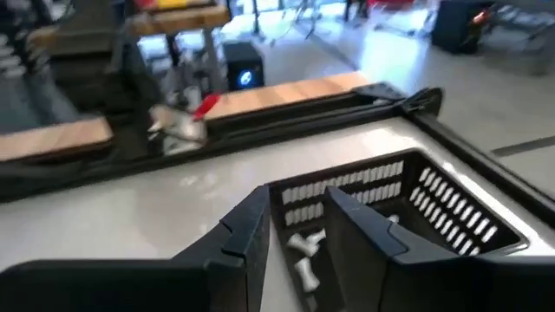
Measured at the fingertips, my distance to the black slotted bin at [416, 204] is 19.8 cm.
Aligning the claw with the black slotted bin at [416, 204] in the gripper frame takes 12.1 cm right and 8.1 cm down.
